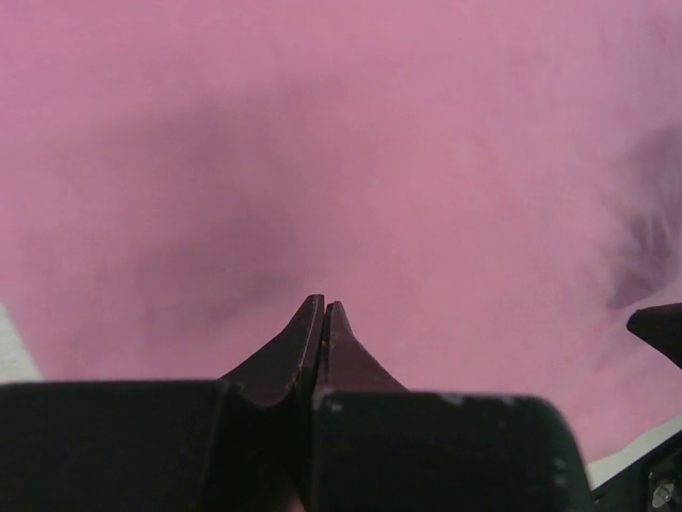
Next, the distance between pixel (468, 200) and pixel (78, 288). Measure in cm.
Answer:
18.6
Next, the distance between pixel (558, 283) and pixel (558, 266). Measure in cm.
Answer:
1.2
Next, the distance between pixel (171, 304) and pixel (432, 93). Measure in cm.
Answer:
15.3
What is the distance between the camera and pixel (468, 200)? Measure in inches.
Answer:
8.8
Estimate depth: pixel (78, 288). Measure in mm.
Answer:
160
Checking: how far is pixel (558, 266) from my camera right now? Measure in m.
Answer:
0.265
